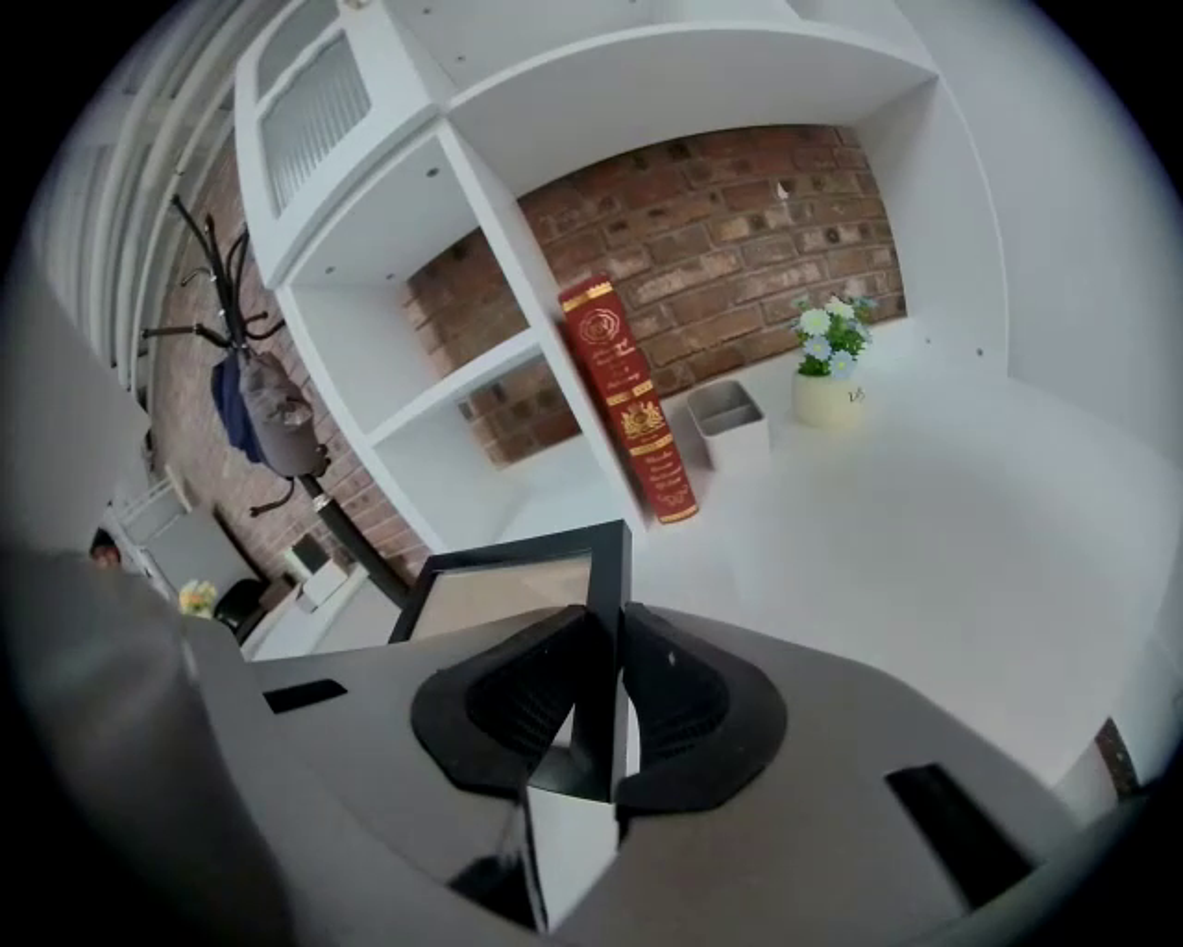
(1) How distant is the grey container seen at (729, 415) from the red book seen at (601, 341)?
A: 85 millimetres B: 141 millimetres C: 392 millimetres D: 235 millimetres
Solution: D: 235 millimetres
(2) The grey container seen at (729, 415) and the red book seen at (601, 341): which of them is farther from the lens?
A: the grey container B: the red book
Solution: A: the grey container
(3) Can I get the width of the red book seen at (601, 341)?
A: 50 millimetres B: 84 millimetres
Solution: A: 50 millimetres
